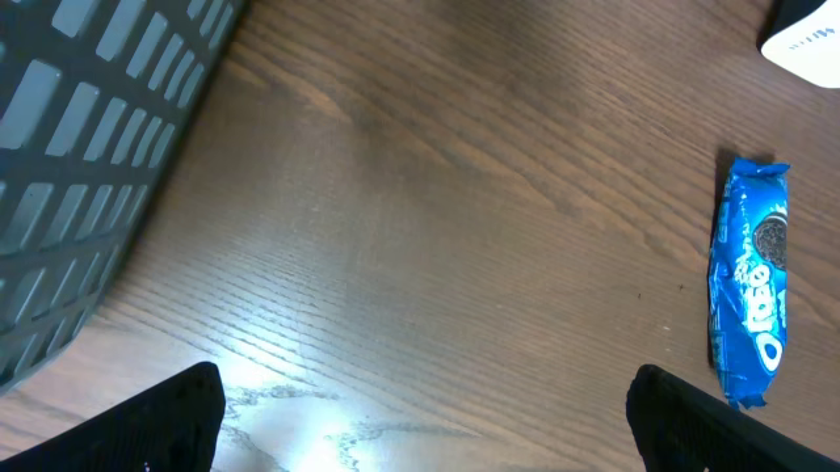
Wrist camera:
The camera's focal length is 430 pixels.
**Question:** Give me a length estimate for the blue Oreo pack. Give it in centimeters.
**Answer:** 20.1 cm.

